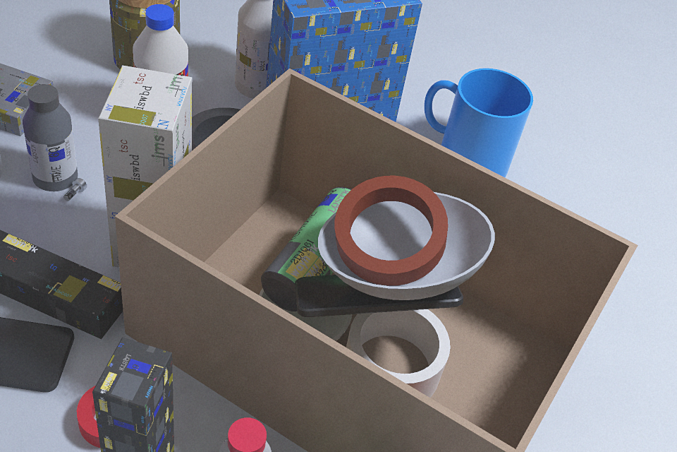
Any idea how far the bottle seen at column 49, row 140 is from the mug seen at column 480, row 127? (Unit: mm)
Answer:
approximately 467 millimeters
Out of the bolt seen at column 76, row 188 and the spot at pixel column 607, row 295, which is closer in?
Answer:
the spot at pixel column 607, row 295
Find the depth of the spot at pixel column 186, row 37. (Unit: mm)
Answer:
approximately 1211 millimeters
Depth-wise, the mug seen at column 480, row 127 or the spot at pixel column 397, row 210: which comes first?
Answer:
the spot at pixel column 397, row 210
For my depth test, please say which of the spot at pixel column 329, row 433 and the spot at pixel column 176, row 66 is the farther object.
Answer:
the spot at pixel column 176, row 66
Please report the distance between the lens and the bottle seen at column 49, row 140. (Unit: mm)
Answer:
approximately 945 millimeters
